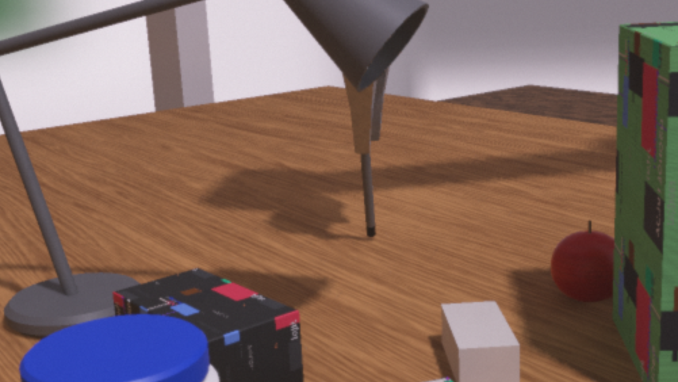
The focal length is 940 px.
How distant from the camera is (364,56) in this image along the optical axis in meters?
0.60

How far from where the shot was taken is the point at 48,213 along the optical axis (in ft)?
2.52

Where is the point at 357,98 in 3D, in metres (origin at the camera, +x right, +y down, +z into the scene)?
(0.017, -0.083, 0.841)

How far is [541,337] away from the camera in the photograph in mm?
690

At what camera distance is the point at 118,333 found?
16.23 inches

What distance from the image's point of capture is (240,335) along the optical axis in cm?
54.4

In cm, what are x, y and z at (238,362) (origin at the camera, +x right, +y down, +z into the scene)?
(-5.9, 10.0, 54.6)

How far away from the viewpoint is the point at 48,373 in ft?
1.23

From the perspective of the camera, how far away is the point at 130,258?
3.043 ft

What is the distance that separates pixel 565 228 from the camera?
0.95m

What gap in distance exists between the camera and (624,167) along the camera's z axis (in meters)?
0.66
